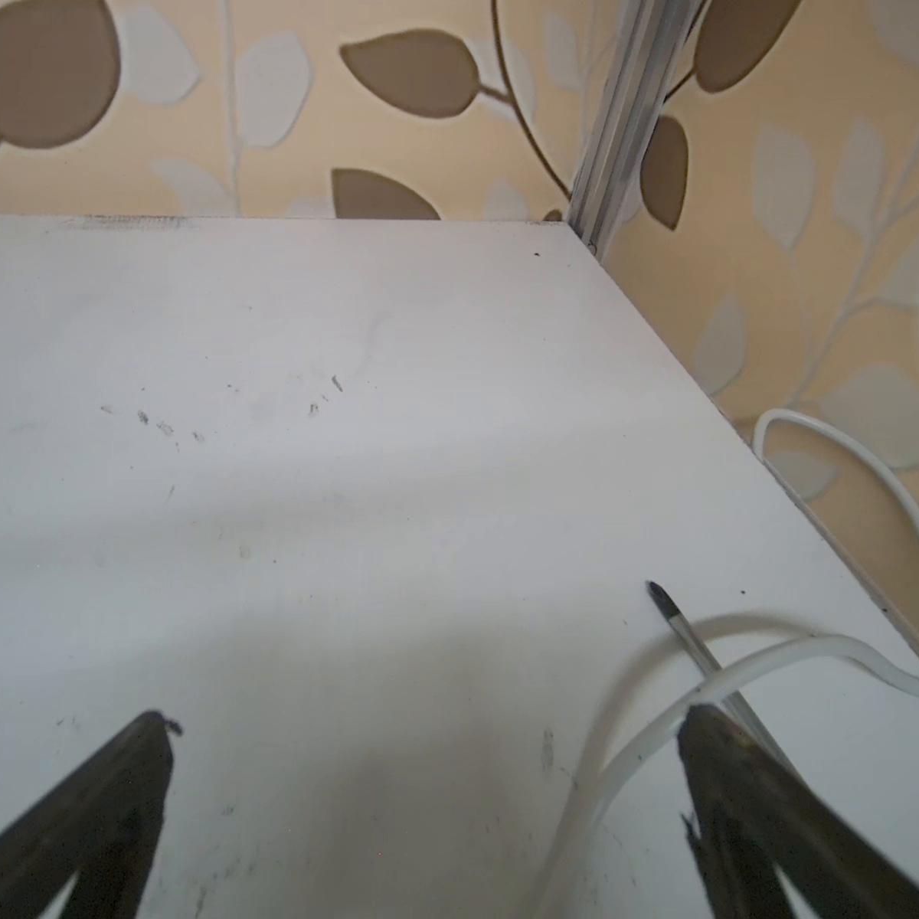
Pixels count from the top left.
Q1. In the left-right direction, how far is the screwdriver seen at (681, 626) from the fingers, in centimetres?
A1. 10.7cm to the right

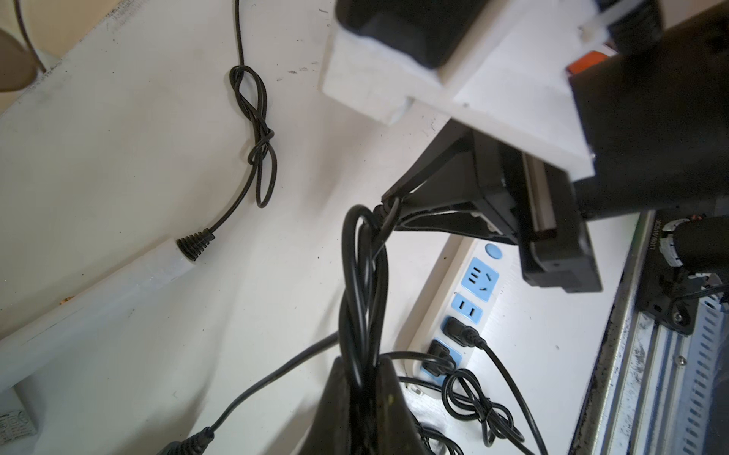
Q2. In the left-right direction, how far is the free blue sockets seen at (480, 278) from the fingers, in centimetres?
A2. 12.5cm to the right

